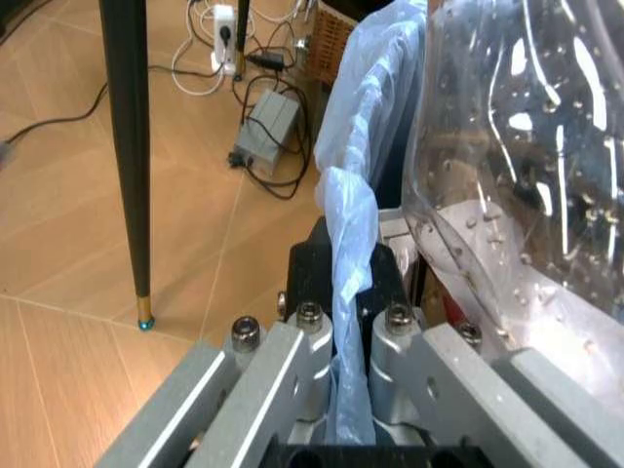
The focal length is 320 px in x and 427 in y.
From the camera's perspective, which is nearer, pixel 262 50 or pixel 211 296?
pixel 211 296

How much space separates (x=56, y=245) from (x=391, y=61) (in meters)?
0.92

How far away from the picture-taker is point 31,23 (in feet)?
3.63

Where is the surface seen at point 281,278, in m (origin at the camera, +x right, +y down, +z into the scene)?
(-0.078, 0.086, 0.846)

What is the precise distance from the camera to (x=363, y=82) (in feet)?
0.39

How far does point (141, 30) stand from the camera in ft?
1.18

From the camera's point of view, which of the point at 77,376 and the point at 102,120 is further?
the point at 102,120

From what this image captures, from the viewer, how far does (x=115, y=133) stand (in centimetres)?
43.0

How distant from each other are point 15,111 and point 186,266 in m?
0.65

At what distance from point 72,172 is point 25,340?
0.37 m

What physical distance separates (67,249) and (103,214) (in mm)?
104

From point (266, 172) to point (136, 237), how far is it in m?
0.50

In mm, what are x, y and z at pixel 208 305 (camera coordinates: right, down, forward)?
(-251, 129, 771)

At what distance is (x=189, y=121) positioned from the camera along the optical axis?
40.98 inches

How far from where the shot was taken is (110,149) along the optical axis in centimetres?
92.5

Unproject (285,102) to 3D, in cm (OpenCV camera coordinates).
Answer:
(-8.8, -34.6, 109.6)

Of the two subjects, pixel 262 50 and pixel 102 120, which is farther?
pixel 262 50

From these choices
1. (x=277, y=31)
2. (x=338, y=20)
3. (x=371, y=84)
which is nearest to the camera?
(x=371, y=84)

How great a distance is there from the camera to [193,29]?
127.5 centimetres

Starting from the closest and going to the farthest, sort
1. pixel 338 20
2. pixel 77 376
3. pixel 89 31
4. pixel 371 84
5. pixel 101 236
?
pixel 371 84
pixel 77 376
pixel 101 236
pixel 338 20
pixel 89 31

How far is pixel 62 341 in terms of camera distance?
0.67 metres

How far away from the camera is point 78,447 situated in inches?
23.37

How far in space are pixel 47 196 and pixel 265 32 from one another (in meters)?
0.93
